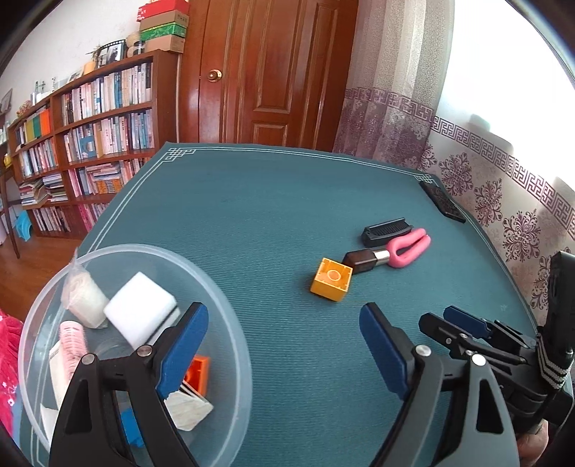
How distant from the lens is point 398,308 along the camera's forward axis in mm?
205

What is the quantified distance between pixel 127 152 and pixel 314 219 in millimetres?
1133

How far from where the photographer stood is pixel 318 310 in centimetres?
19.6

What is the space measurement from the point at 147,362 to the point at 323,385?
0.437 ft

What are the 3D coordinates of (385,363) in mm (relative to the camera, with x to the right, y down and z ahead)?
(42, 48, 75)

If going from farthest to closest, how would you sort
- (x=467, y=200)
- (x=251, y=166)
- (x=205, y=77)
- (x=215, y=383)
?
1. (x=205, y=77)
2. (x=467, y=200)
3. (x=251, y=166)
4. (x=215, y=383)

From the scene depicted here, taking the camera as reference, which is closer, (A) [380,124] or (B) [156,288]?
(B) [156,288]

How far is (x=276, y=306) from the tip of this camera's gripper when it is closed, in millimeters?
67

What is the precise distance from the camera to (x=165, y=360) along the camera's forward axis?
65 millimetres

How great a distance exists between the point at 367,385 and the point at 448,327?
0.264 feet

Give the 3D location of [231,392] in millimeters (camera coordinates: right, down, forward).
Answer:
(-31, 89, 110)

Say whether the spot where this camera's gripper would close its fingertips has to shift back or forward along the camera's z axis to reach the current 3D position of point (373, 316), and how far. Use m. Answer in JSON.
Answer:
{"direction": "back", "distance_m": 0.035}

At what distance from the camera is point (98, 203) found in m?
0.997

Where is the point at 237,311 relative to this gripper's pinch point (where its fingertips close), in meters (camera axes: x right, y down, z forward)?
(-0.040, 0.023, 0.055)

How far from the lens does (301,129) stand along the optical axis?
1046 mm

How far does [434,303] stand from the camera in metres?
0.213

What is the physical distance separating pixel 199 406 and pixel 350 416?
0.360 ft

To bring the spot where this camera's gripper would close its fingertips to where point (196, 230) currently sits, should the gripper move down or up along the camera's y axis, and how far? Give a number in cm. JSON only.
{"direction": "up", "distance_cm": 5.3}

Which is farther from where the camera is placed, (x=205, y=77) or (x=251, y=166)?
(x=205, y=77)

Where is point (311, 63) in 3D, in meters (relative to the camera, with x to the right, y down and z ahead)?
(0.140, -0.901, 0.805)

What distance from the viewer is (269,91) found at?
0.899 m

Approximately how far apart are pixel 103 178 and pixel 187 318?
138.5 cm

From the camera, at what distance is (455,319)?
6.53 inches

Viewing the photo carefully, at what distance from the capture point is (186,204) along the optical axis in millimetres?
292

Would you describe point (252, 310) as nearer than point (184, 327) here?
No

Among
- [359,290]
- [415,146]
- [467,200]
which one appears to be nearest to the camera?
[359,290]

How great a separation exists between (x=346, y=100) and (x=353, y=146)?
320mm
